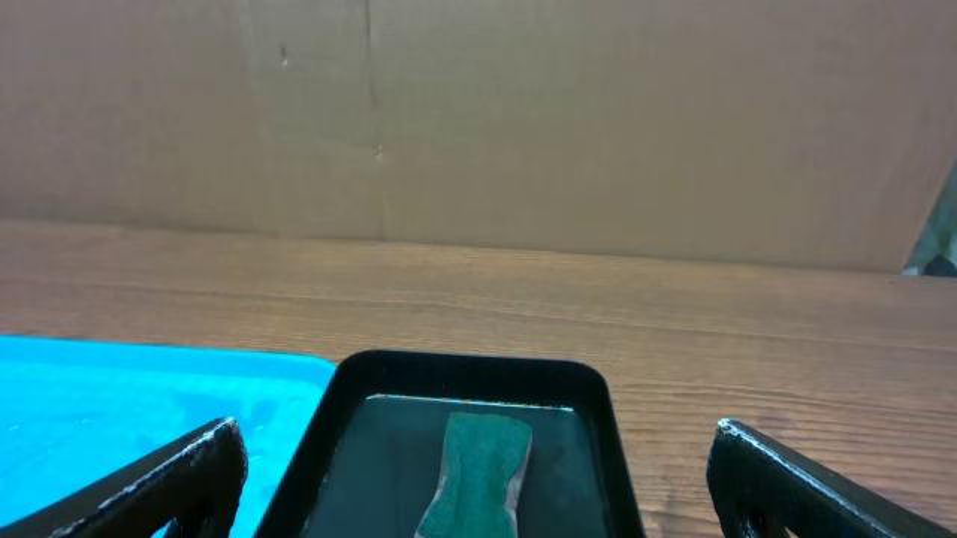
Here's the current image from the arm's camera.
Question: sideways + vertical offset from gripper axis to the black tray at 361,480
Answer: 2.8 in to the left, 6.8 in down

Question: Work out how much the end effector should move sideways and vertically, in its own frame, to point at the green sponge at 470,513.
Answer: 0.1 in to the left, 5.9 in down

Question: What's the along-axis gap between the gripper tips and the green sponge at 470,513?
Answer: 4.1 in

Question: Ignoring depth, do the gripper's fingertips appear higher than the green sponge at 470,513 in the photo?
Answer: yes

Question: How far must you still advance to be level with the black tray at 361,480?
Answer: 5.7 in

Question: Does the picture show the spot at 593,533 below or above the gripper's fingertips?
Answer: below

